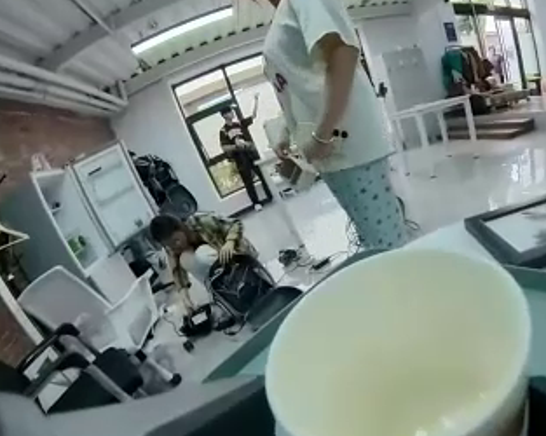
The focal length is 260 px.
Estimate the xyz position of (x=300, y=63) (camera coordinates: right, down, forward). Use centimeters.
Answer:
(5.3, -44.7, 74.4)

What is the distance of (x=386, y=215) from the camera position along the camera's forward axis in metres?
0.85

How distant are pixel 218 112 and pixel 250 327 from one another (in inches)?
158.00

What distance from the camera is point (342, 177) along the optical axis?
83.8cm

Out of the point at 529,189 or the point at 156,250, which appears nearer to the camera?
the point at 529,189

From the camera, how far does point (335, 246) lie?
6.353ft

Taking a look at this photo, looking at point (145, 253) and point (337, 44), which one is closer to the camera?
point (337, 44)

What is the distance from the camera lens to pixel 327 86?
0.70 meters

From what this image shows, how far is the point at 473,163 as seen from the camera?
90.16 inches

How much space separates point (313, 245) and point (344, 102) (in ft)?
5.19

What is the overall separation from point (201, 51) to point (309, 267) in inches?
161.75

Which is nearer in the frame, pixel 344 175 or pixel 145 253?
pixel 344 175

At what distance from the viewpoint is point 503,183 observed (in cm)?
162.0

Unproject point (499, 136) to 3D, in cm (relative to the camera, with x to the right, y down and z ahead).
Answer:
(293.1, -126.2, 266.0)

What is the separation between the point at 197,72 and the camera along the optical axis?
4454 mm

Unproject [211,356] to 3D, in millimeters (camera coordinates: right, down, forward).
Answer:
(-388, 759, 1469)

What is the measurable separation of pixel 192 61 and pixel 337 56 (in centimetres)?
440.4

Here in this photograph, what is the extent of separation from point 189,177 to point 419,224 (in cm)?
394.0

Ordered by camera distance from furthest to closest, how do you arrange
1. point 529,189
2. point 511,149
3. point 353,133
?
point 511,149
point 529,189
point 353,133

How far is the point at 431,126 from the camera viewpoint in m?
3.68

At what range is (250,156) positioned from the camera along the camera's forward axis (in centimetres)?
440.6

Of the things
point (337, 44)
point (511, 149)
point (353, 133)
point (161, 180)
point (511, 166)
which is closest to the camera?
point (337, 44)

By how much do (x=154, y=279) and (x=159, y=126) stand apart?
8.397ft
